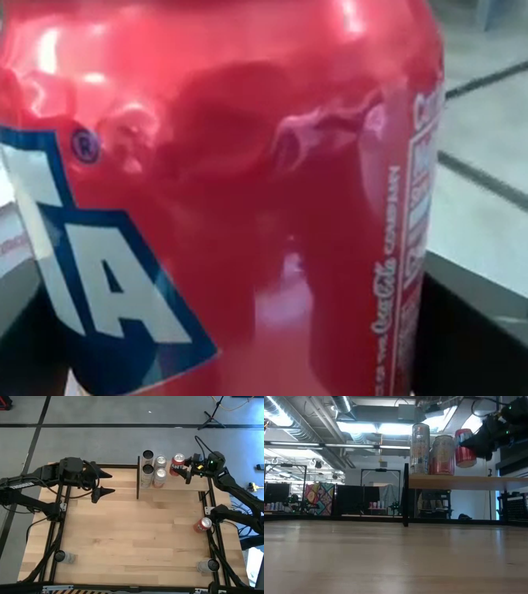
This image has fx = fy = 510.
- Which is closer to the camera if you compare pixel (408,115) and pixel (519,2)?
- pixel (408,115)
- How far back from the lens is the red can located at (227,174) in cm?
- 6.0 cm
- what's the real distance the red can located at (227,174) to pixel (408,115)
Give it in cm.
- 2.4 cm
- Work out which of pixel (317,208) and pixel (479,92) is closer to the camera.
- pixel (317,208)
